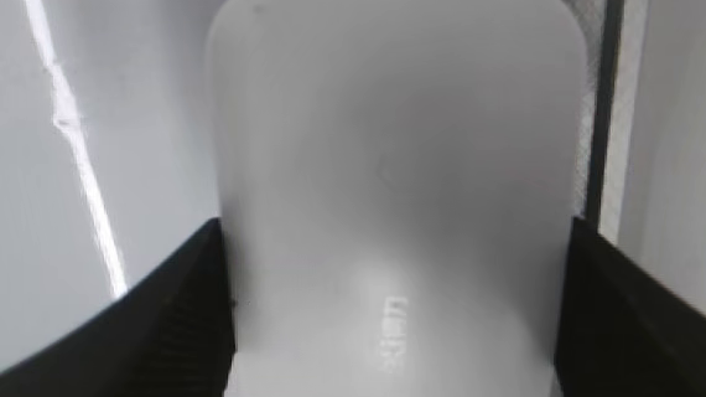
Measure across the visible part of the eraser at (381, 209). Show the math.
Actual size ≈ 6.4 cm
Endpoints: (222, 209), (572, 209)
Size in pixels = 572 - 222 = 350 px
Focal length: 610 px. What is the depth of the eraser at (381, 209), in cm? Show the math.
Depth = focal length * actual size / size in pixels = 610 * 6.4 / 350 = 11.2 cm
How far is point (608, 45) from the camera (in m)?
0.13
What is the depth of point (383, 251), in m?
0.11
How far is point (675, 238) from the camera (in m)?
0.16
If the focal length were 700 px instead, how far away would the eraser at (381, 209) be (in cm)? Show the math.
Depth = focal length * actual size / size in pixels = 700 * 6.4 / 350 = 12.8 cm
